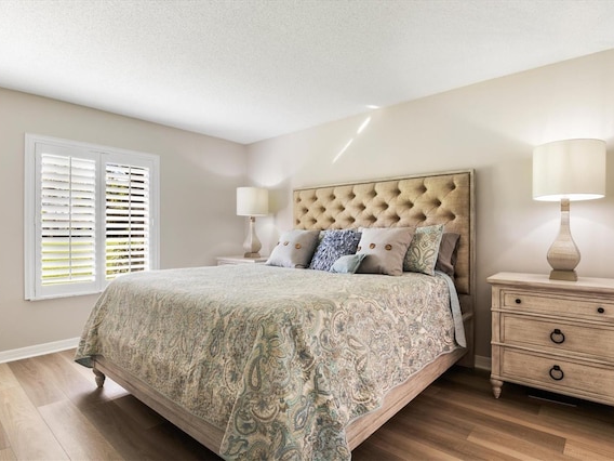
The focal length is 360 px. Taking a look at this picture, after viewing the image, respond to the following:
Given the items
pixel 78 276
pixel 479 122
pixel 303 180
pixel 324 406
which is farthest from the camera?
pixel 303 180

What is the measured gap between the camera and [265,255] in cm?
459

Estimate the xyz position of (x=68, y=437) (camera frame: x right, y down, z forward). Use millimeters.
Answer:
(-1239, 1077, 1872)

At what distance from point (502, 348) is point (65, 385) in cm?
297

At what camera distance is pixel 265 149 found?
466 cm

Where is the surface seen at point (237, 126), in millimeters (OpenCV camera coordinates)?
(-791, -1189, 4063)

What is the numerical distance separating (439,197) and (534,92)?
1.01 meters

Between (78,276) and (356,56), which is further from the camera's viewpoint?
(78,276)

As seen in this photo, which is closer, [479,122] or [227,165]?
[479,122]

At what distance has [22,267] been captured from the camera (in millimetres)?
3129

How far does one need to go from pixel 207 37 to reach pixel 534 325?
2700 mm

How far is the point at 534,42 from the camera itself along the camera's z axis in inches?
89.1

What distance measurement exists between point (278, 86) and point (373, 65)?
0.82m

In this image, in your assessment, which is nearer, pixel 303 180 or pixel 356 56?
pixel 356 56

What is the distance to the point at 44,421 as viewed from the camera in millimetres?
2032

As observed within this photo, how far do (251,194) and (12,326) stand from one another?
251 centimetres

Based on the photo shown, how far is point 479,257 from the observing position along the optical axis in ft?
9.32

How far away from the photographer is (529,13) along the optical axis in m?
1.97

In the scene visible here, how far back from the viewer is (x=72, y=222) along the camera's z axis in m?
3.36

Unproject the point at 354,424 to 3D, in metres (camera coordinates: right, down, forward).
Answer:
(0.20, 0.82, 1.50)

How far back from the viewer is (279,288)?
1.91m

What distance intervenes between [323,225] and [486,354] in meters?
1.88

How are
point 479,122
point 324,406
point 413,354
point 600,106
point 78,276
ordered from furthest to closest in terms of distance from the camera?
point 78,276 → point 479,122 → point 600,106 → point 413,354 → point 324,406
